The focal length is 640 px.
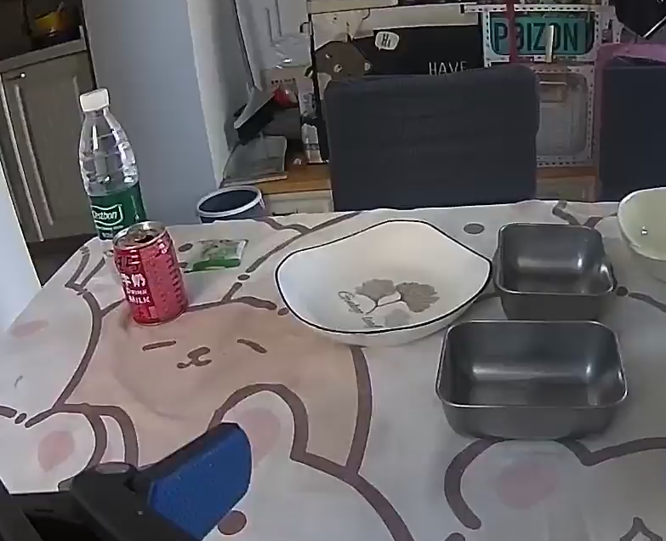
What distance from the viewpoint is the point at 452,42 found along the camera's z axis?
6.910 ft

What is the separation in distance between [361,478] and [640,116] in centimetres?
98.5

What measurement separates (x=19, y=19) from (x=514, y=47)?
2120 millimetres

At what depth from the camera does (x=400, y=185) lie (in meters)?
1.16

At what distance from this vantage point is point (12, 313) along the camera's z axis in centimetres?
126.8

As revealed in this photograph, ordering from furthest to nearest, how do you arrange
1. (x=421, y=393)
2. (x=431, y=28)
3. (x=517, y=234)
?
(x=431, y=28) > (x=517, y=234) > (x=421, y=393)

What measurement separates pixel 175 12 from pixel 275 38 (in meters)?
0.59

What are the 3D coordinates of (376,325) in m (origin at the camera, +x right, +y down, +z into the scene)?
(0.041, 0.052, 0.599)

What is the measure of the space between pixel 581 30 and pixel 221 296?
180.7cm

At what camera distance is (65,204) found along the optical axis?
260.0 cm

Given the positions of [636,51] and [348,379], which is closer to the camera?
[348,379]

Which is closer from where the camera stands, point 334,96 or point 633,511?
point 633,511

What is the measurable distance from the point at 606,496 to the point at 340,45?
2.08 m

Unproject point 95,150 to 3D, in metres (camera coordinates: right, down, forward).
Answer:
(-0.268, -0.131, 0.666)

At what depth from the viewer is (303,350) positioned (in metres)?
0.58

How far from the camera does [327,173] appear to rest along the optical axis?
2451 mm

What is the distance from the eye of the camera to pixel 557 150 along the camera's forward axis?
7.196 ft

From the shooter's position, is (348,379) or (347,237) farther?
(347,237)

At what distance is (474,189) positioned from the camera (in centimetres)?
116.3

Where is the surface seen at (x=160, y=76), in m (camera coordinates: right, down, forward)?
(-0.663, -0.711, 2.240)

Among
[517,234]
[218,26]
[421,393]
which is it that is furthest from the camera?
[218,26]

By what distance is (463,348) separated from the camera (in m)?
0.51

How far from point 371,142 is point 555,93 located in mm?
1250
